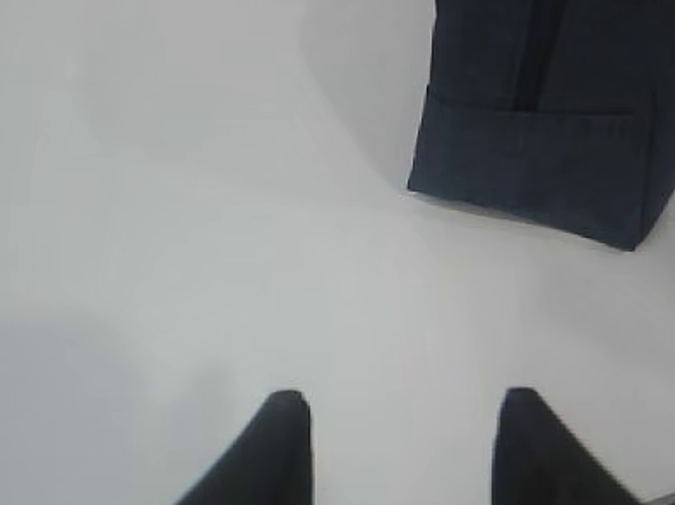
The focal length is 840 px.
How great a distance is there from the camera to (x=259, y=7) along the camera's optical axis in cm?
58.1

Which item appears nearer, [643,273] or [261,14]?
[643,273]

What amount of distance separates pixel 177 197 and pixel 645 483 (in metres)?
0.292

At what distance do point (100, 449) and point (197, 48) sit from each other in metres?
0.277

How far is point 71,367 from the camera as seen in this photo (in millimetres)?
439

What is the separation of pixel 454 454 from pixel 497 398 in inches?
1.36

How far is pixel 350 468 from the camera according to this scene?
388mm

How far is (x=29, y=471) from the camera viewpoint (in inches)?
16.10

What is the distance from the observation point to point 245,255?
1.521ft

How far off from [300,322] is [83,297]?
0.121 metres

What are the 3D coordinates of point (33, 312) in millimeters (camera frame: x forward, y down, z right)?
(461, 32, -161)

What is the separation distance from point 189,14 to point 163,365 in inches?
10.62

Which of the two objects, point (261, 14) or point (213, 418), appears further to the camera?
point (261, 14)

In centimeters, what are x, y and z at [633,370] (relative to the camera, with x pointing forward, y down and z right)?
(39.6, 5.6, 14.0)

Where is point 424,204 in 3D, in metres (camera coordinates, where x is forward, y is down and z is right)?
(0.467, -0.027, 0.048)

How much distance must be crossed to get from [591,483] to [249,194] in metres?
0.410

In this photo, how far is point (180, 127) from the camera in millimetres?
525

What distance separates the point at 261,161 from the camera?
50.0cm

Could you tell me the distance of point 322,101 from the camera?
0.522m

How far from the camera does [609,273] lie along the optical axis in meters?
0.427
